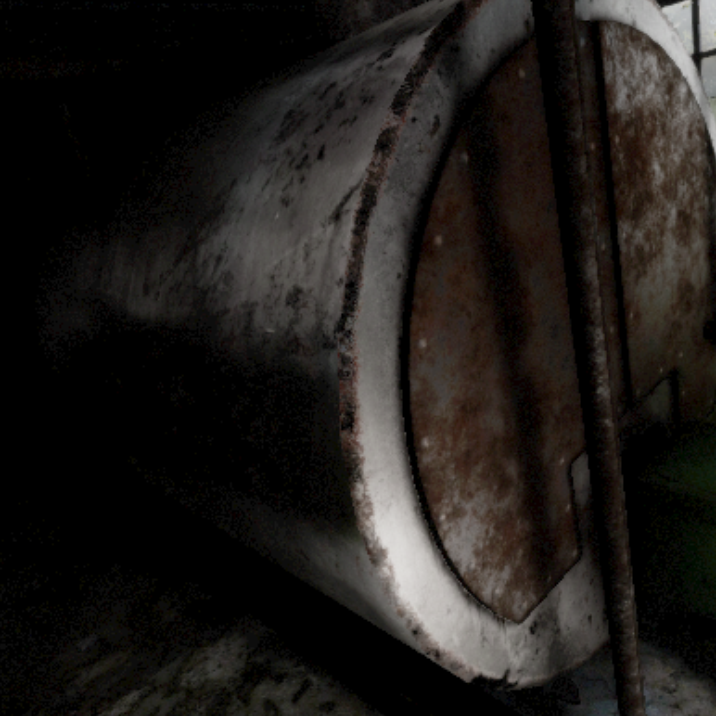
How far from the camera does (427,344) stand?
211 cm

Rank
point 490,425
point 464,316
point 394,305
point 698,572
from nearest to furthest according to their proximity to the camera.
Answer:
point 394,305 < point 464,316 < point 490,425 < point 698,572

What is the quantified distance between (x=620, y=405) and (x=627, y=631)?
119cm

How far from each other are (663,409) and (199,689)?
11.9 ft

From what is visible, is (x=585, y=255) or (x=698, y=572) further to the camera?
(x=698, y=572)

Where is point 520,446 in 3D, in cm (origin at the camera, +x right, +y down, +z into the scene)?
(72, 38, 252)

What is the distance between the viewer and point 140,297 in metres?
3.32

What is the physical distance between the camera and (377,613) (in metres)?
2.43

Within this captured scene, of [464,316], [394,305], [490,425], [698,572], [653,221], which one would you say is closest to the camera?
[394,305]

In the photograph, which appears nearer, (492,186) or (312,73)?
(492,186)

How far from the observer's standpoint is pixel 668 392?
353cm

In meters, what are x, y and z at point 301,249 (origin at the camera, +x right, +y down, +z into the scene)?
(-0.19, -0.38, 2.16)

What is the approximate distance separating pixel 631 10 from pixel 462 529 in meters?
2.64

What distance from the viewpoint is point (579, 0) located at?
101 inches

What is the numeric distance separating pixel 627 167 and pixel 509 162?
3.22 feet

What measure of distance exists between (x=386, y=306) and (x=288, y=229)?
19.8 inches

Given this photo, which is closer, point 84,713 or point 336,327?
point 336,327

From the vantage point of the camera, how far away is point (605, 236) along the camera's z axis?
110 inches

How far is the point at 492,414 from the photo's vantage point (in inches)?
93.5

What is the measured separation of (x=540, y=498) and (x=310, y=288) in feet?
4.78

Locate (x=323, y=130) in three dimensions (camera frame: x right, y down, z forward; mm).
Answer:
(-113, -843, 2274)

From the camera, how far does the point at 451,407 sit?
2.22 m

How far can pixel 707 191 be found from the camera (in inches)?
139
